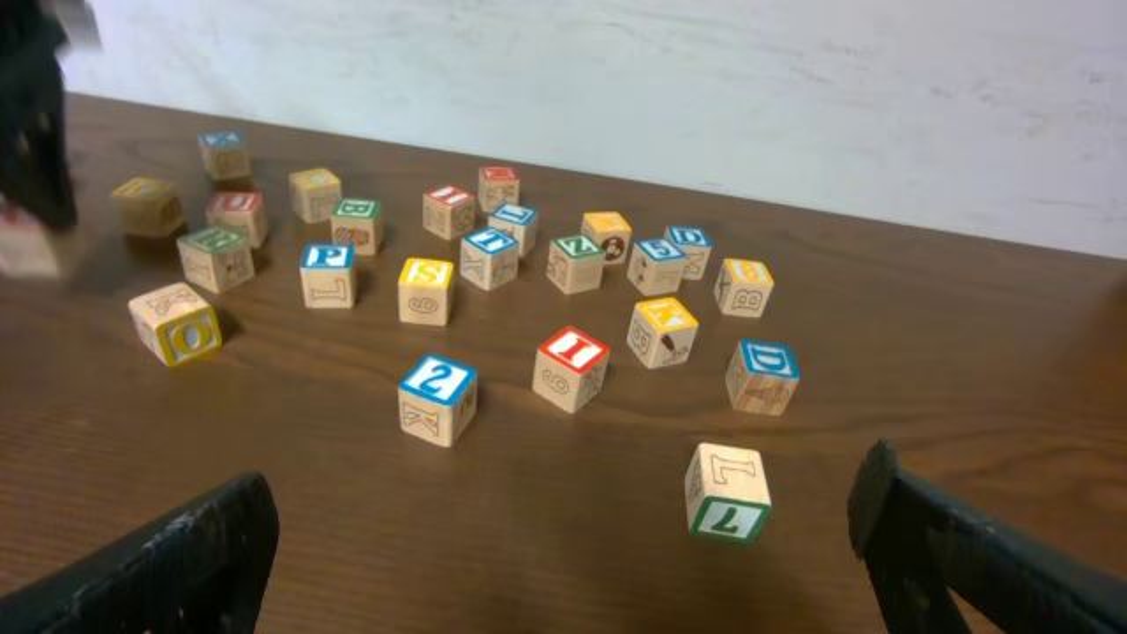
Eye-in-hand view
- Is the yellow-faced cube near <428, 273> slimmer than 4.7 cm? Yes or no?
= Yes.
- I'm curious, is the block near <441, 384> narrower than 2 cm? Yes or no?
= No.
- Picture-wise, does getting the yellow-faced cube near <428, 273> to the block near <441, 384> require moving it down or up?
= down
